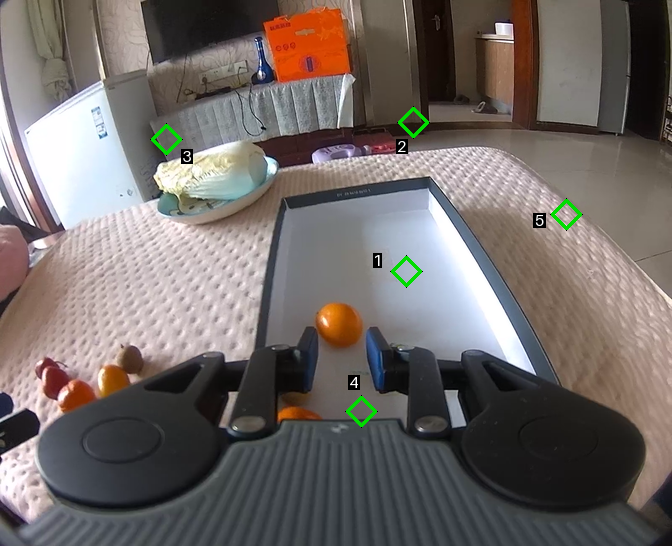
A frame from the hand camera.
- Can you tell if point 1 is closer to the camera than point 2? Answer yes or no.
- yes
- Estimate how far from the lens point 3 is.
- 1605 mm
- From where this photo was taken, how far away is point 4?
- 184 mm
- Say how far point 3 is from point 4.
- 1976 mm
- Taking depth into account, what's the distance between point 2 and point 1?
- 2067 mm
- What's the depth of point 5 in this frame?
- 320 mm
